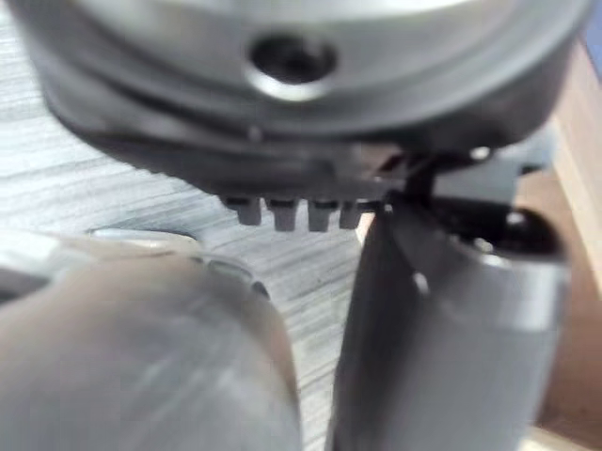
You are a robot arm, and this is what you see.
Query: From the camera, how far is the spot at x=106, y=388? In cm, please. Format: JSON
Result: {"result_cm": 10.8}
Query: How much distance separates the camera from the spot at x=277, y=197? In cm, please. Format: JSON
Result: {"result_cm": 7.2}
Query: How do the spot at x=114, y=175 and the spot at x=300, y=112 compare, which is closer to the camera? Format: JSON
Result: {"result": "spot at x=300, y=112"}
